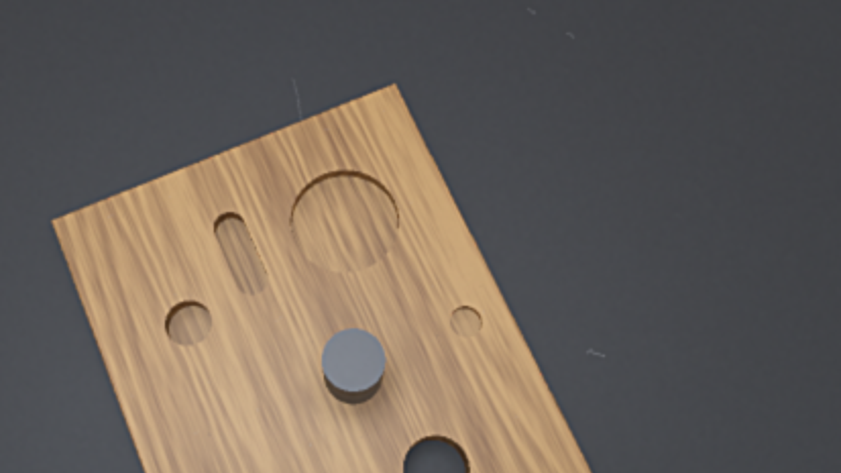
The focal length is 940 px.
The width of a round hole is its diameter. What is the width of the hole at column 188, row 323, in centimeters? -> 1.7 cm
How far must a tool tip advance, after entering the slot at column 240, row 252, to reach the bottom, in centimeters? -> 0.7 cm
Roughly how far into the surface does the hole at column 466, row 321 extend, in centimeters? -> 0.4 cm
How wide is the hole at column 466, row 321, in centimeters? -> 1.1 cm
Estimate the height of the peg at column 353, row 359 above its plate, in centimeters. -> 2.7 cm
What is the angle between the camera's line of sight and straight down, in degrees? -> 19 degrees
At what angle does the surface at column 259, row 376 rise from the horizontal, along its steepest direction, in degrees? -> 0 degrees
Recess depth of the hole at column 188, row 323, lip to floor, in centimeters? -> 0.8 cm
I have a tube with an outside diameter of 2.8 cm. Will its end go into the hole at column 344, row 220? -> Yes
